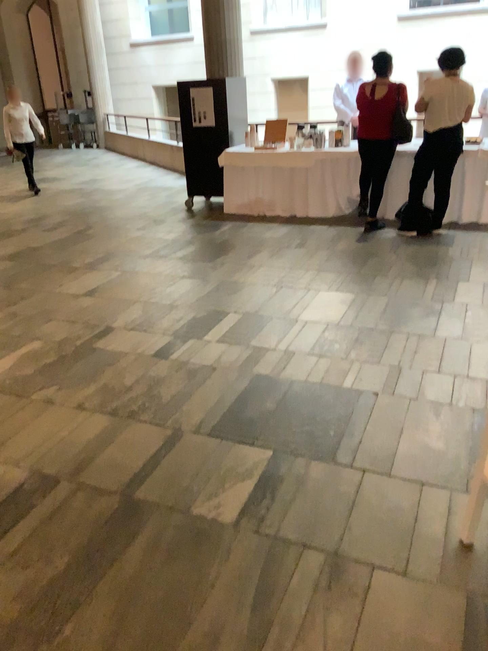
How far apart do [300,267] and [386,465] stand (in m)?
2.68

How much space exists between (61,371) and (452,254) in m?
3.46

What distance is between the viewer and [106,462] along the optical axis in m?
2.32

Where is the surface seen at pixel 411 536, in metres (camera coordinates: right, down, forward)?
(0.57, 0.73, 1.87)

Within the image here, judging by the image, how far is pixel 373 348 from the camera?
10.4ft

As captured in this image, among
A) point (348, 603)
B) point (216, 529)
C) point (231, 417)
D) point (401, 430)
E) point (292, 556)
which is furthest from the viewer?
point (231, 417)

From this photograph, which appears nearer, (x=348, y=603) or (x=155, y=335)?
(x=348, y=603)

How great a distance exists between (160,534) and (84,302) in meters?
2.52

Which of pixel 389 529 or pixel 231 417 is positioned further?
pixel 231 417

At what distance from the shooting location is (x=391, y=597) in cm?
165

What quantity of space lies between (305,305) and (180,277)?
1.23 m

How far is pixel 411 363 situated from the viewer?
117 inches

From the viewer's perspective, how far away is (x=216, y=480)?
85.9 inches

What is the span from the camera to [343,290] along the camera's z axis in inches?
161

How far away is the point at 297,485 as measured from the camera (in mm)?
2131

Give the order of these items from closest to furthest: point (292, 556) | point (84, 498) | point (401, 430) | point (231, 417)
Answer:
point (292, 556) < point (84, 498) < point (401, 430) < point (231, 417)

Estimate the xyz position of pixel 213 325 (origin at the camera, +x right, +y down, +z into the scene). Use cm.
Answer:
(-21, 1, 361)

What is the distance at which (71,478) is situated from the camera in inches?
88.3

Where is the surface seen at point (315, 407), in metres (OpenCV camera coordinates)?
(0.34, 0.40, 2.63)

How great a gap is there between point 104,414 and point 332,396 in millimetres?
1139

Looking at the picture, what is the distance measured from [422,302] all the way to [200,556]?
2.56 metres

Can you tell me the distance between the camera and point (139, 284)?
4.42 meters

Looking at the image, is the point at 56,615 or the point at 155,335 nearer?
the point at 56,615
